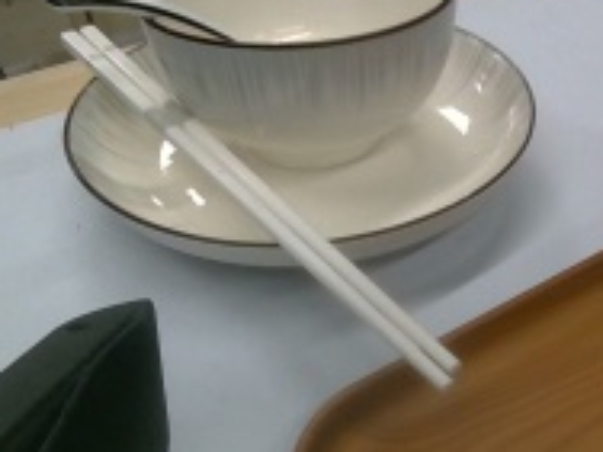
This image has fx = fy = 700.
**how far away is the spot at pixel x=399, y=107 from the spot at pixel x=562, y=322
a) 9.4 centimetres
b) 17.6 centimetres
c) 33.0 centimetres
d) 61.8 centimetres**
a

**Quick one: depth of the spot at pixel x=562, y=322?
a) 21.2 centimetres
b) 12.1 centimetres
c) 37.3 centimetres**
a

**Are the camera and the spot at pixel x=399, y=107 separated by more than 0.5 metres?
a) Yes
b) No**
b

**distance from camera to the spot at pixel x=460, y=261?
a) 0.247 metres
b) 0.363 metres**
a

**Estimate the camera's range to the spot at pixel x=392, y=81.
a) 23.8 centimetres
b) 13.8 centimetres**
a

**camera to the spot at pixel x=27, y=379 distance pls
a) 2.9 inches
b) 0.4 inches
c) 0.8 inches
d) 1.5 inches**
a

